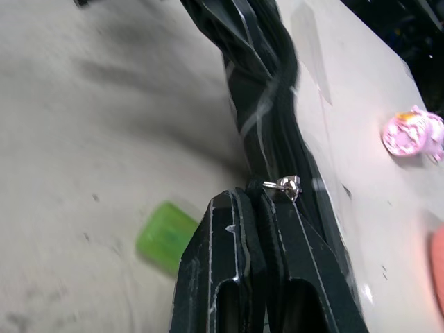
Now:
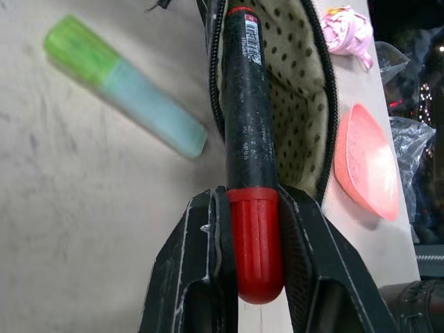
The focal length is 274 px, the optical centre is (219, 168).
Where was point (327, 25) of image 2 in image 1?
[400, 130]
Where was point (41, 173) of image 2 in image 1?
out of view
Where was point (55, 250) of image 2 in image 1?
out of view
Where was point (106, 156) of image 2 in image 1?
out of view
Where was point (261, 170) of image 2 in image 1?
moved
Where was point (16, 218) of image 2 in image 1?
out of view
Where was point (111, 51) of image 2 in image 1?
hidden
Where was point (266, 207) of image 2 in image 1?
moved
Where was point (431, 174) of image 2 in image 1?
out of view
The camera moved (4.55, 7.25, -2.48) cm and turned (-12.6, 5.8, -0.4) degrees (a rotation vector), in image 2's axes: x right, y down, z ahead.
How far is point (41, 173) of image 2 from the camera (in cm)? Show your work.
In image 1: out of view, so can't triangulate
Depth ≈ 13.5 cm
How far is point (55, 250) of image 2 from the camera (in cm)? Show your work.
In image 1: out of view, so can't triangulate
Depth ≈ 13.1 cm
